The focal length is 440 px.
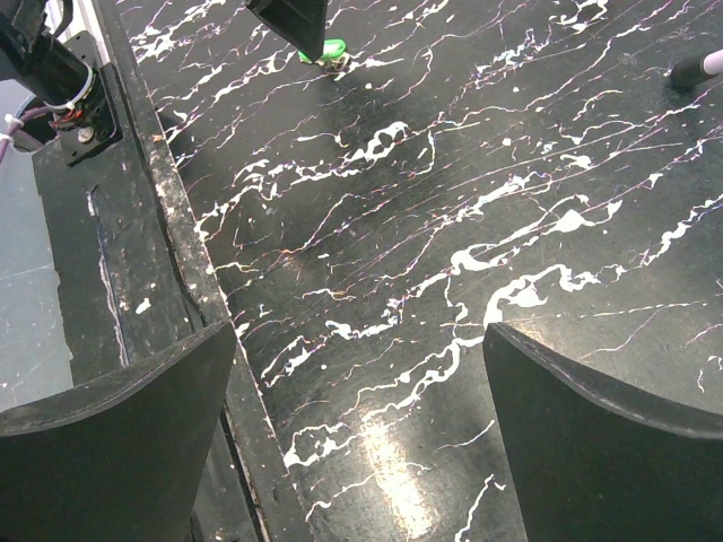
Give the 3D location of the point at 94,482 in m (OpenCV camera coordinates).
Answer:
(-0.045, 0.035, 0.073)

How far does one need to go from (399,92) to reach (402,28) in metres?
0.07

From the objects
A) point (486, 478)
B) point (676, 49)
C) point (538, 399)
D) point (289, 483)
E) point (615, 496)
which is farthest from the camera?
point (676, 49)

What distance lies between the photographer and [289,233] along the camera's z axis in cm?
36.7

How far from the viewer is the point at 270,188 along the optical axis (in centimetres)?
38.7

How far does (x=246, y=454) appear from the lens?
31.9 centimetres

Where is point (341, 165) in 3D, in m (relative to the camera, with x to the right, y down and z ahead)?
(-0.017, -0.093, 0.374)

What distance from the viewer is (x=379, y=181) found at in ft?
1.18

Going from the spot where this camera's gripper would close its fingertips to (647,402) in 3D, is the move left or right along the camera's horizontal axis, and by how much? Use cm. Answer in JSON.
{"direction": "right", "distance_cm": 5.5}

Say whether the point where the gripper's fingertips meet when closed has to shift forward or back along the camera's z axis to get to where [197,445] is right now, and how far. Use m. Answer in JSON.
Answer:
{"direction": "back", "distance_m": 0.031}

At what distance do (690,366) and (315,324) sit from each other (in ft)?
0.79

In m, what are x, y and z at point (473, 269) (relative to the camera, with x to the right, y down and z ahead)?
(0.079, -0.004, 0.312)

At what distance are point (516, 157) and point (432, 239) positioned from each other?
89mm

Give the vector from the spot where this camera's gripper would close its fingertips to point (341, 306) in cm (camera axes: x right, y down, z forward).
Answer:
(-1.4, 0.3, 18.3)

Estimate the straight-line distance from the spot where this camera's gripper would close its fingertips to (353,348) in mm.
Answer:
172

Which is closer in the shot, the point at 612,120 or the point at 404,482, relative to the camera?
the point at 404,482

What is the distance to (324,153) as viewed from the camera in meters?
0.38

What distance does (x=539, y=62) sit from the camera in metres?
0.35

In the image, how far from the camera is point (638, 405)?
80 millimetres

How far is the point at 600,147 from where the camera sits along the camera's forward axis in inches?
12.41

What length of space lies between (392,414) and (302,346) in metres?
0.08

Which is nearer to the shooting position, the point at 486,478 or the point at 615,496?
the point at 615,496

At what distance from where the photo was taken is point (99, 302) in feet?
1.31

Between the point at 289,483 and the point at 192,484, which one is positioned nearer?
the point at 192,484

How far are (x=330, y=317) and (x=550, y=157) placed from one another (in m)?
0.20

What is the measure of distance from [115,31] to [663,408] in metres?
0.67

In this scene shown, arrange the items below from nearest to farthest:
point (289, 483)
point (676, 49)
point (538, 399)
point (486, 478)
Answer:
1. point (538, 399)
2. point (486, 478)
3. point (289, 483)
4. point (676, 49)
